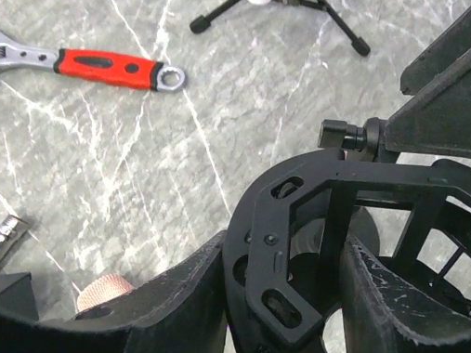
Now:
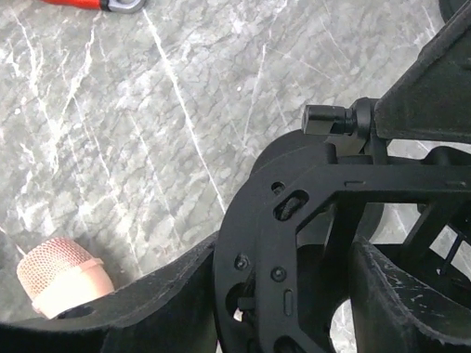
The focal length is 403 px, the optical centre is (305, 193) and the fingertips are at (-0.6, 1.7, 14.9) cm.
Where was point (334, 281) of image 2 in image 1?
[327, 290]
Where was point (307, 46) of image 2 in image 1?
[316, 119]
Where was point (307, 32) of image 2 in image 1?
[316, 107]
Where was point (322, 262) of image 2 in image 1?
[317, 271]
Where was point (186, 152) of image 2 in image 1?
[215, 205]
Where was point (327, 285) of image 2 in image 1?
[320, 294]
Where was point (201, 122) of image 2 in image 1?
[228, 180]
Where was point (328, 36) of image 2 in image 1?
[333, 111]
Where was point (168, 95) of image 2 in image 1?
[202, 158]
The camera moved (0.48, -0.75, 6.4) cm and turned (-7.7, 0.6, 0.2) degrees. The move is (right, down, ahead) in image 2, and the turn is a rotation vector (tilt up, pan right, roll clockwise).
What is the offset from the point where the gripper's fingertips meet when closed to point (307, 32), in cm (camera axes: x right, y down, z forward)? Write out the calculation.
Match in image 1: (316, 107)
Lens distortion: small, but there's too little parallax to triangulate reliably
Depth ≈ 35.3 cm
Right of the camera ≈ 0.2 cm
Down from the camera ≈ -14.3 cm
Offset = (right, down, depth) - fingertips = (0.2, -14.3, 35.3) - (-0.6, 1.7, 14.9) = (0.8, -16.0, 20.4) cm
Is that point where the fingertips would close? no
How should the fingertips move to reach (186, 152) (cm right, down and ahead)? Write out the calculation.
Match in image 1: (215, 205)
Lens distortion: small
Corrected for the turn = (215, 205) rotated by (7.7, -0.6, -0.2) degrees = (210, 151)
Parallax in x = 210 - 186 = 24 px
Pixels from centre = 210 - 305 = -95 px
Depth = (focal length · move right - pixels from centre · move ahead) / parallax = (403 · 0.48 - (-95) · 6.4) / 24 = (193.44 - (-608)) / 24 = 801.44 / 24 = 33.4 cm
Right of the camera = (x - centre x) · depth / focal length = (186 - 305) · 33.4 / 403 = -9.9 cm
Down from the camera = (y - centre y) · depth / focal length = (152 - 193) · 33.4 / 403 = -3.4 cm
Offset = (right, down, depth) - fingertips = (-9.9, -3.4, 33.4) - (-0.6, 1.7, 14.9) = (-9.3, -5.1, 18.5) cm
Is that point where the fingertips would close? no
